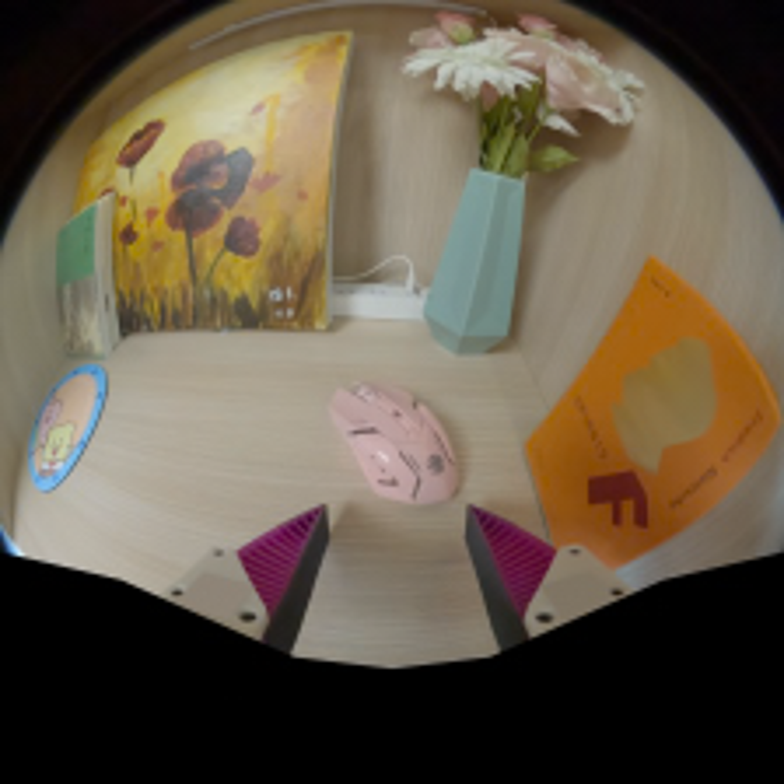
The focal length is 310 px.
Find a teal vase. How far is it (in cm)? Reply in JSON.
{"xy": [481, 253], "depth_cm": 24.4}
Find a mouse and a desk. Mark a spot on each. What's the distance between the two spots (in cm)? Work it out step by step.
Mouse: pixel (397, 442), depth ≈ 20.3 cm
Desk: pixel (211, 456), depth ≈ 21.5 cm
Gap in the image plane ≈ 15.2 cm
Depth gap = 21.5 - 20.3 = 1.2 cm
Straight-line distance = √(gap in the image plane² + depth gap²) = √(15.2² + 1.2²) = 15.2 cm
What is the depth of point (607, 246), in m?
0.188
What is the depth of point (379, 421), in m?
0.214
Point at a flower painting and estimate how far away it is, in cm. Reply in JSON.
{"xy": [218, 194], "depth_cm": 23.5}
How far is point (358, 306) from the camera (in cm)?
36.3
